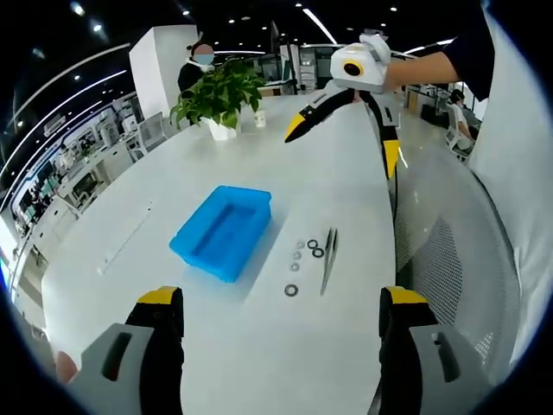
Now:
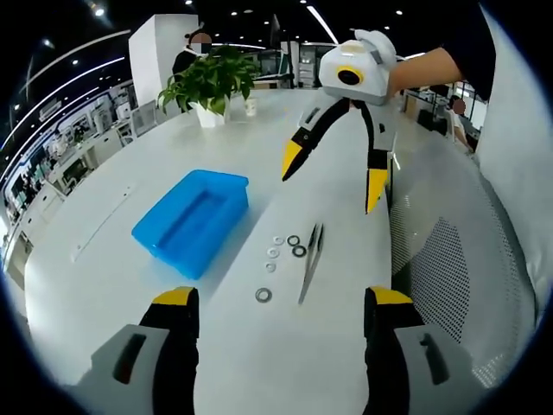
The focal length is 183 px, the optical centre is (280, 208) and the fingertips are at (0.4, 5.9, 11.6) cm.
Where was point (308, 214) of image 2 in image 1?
[324, 219]
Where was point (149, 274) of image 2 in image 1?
[186, 281]
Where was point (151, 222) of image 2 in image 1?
[187, 235]
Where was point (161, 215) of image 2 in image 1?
[194, 229]
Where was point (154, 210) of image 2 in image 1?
[188, 225]
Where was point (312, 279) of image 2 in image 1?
[330, 276]
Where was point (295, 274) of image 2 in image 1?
[315, 272]
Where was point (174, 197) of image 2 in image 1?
[204, 211]
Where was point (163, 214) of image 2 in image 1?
[196, 228]
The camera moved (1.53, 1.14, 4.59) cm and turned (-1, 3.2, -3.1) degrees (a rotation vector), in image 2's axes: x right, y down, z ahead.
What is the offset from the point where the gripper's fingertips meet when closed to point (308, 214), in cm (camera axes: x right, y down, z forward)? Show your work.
Same point in image 1: (324, 219)
Lens distortion: small
Without the rotation = (324, 219) rotated by (1, -3.2, 3.1) degrees = (313, 218)
Shift in x = 313 − 308 = 5 px, too small to triangulate
Estimated depth ≈ 28.5 cm
Right of the camera = (x − centre x) × depth / focal length = (308 − 280) × 28.5 / 183 = 4.4 cm
Down from the camera = (y − centre y) × depth / focal length = (214 − 208) × 28.5 / 183 = 0.9 cm
Offset = (right, down, depth) − fingertips = (4.4, 0.9, 28.5) − (0.4, 5.9, 11.6) = (4.0, -5.0, 16.9) cm
Between the fingers? no
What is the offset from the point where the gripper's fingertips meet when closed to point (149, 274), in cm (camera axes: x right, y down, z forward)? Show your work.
Same point in image 1: (186, 281)
Lens distortion: too large to triangulate
Estimated depth ≈ 20.6 cm
Right of the camera ≈ -19.1 cm
Down from the camera ≈ 9.6 cm
Offset = (right, down, depth) − fingertips = (-19.1, 9.6, 20.6) − (0.4, 5.9, 11.6) = (-19.5, 3.7, 9.0) cm
Between the fingers? no
